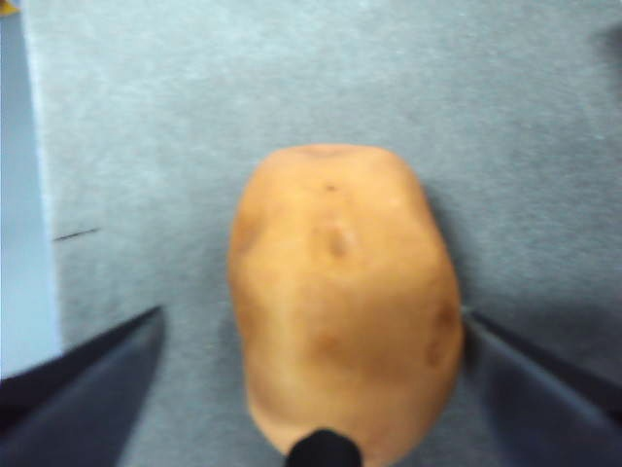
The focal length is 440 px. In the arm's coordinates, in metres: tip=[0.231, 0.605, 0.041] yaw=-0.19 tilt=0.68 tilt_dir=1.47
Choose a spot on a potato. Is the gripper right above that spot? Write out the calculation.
Potato: at (343, 302)
Going straight down, the gripper lands at: (318, 316)
Error right in the image ≈ 0.007 m
Error up in the image ≈ -0.001 m
Image right, in the arm's axes = (cos(yaw), sin(yaw)) = (cos(-0.19), sin(-0.19)) = (0.982, -0.189)
Image up, in the arm's axes = (-sin(yaw), cos(yaw)) = (0.189, 0.982)
Move = error right × image right + error up × image up = 0.007 × (0.982, -0.189) + (-0.001) × (0.189, 0.982) = (0.007, -0.002) m
Target = tip + move = (0.231, 0.605) + (0.007, -0.002) = (0.238, 0.603) m
Length of the move = √(0.007² + (-0.002)²) = 0.007 m
Lined up (within 0.02 m)? 0.007 < 0.02, so yes
